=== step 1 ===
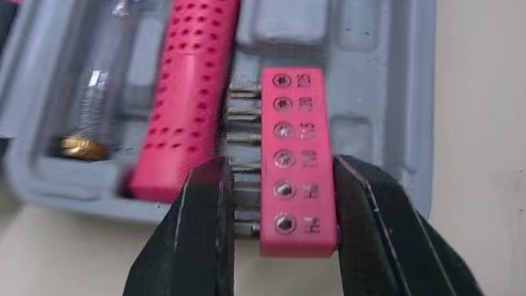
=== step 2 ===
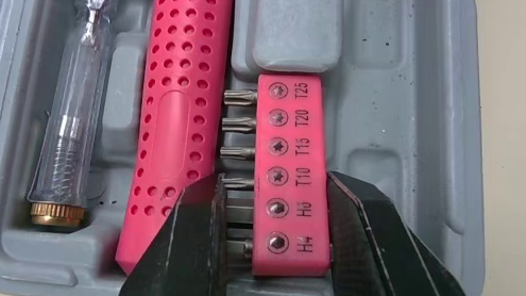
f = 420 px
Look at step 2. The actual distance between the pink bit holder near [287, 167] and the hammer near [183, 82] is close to 3.4 cm.
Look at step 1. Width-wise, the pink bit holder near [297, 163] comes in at 1.6 cm.
